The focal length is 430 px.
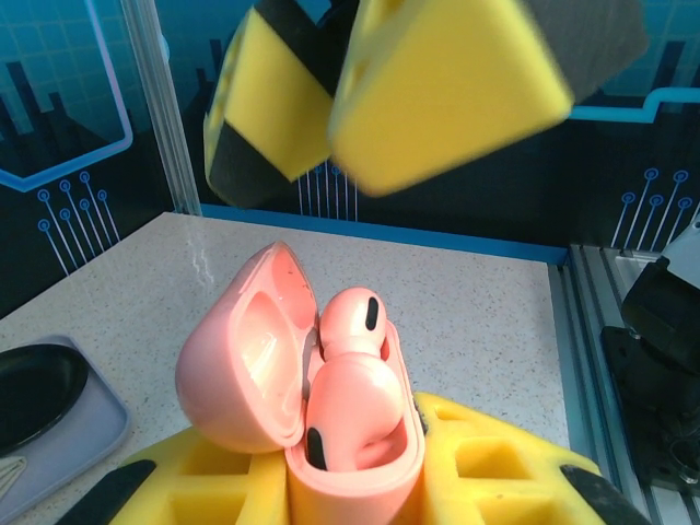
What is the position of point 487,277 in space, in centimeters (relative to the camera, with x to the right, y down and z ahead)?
(19.9, 2.2, 61.8)

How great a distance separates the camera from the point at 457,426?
0.070 m

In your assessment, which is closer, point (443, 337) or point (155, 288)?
point (443, 337)

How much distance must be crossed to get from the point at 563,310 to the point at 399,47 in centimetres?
59.3

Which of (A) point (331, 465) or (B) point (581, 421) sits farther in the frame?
(B) point (581, 421)

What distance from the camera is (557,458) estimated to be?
63mm

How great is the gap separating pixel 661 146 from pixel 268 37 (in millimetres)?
643

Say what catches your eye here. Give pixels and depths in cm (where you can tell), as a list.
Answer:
- salmon-pink earbuds (351, 323): 8.1 cm
- pink charging case (246, 377)

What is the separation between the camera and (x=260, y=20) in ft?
0.445

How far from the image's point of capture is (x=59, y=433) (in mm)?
409

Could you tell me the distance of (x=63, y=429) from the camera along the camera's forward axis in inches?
16.24

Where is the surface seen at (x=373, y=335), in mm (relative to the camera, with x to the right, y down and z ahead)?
(4, 14, 80)

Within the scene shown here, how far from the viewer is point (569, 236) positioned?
2.249 feet

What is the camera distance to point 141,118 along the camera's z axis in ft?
2.480

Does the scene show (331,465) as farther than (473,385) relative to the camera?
No

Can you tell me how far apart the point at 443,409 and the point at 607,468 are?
0.400 m

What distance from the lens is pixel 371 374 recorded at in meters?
0.065

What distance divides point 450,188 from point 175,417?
0.524 m
